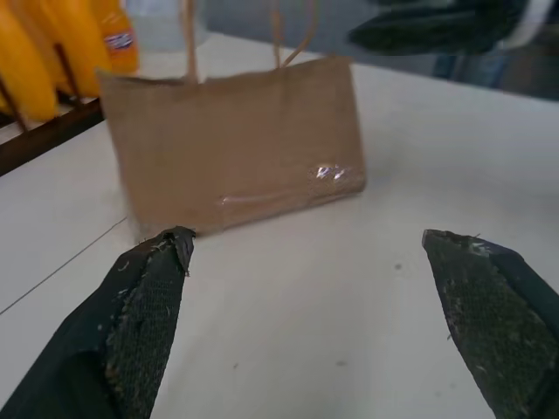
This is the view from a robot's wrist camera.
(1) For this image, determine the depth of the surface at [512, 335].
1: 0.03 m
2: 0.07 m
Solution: 2: 0.07 m
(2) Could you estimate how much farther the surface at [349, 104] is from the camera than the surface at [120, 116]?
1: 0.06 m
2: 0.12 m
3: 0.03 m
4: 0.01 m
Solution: 1: 0.06 m
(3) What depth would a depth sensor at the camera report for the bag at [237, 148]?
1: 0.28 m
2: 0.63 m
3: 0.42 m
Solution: 1: 0.28 m
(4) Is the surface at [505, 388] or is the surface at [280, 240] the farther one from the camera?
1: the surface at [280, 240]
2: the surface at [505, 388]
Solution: 1: the surface at [280, 240]
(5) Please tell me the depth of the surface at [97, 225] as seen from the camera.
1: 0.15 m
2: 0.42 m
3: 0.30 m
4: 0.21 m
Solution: 3: 0.30 m
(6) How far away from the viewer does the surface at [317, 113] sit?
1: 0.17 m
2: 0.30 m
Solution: 2: 0.30 m
